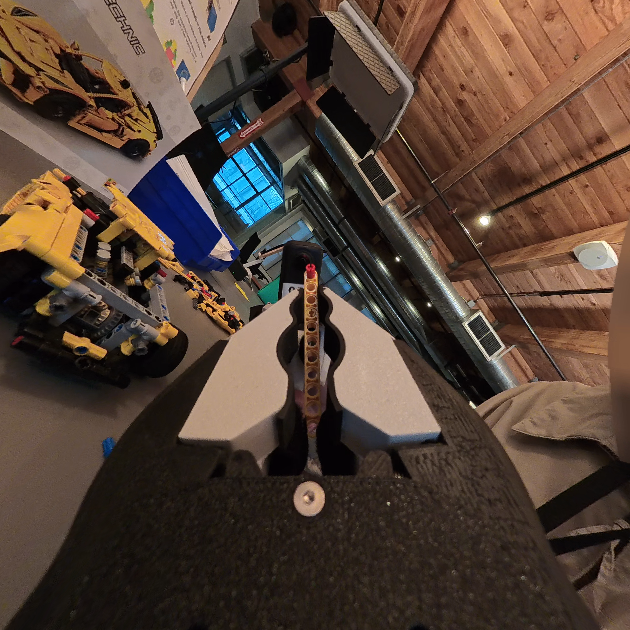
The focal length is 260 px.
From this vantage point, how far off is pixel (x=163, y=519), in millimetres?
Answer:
Roughly 47 millimetres from the viewpoint.
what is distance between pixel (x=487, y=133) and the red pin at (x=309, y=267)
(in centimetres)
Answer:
approx 359.0 centimetres
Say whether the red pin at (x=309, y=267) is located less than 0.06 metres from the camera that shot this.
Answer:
No.
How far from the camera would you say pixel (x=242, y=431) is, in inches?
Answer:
Pixel (x=242, y=431) sits about 2.6 inches away.
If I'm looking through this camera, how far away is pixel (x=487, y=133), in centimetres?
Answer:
Looks like 268.7 centimetres.
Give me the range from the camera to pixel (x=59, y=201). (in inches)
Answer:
Depth: 6.7 inches.
